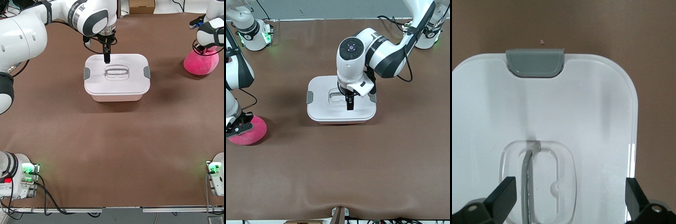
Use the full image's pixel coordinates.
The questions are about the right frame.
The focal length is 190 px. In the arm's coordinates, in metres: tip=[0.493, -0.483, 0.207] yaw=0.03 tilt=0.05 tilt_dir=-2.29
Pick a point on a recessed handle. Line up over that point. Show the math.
Recessed handle: at (528, 182)
Where the gripper would land: (575, 162)
Gap right in the picture ≈ -0.060 m
Gap up in the picture ≈ -0.026 m
Picture right, in the arm's axes = (cos(yaw), sin(yaw)) = (cos(0.03), sin(0.03)) = (1.000, 0.030)
Picture up, in the arm's axes = (-sin(yaw), cos(yaw)) = (-0.030, 1.000)
Move = gap right × picture right + gap up × picture up = -0.060 × (1.000, 0.030) + (-0.026) × (-0.030, 1.000) = (-0.059, -0.028) m
Goal = tip + move = (0.493, -0.483) + (-0.059, -0.028) = (0.434, -0.511) m
Length of the move = √((-0.059)² + (-0.028)²) = 0.065 m
Already lined up (within 0.02 m)? 0.065 ≥ 0.02, so no
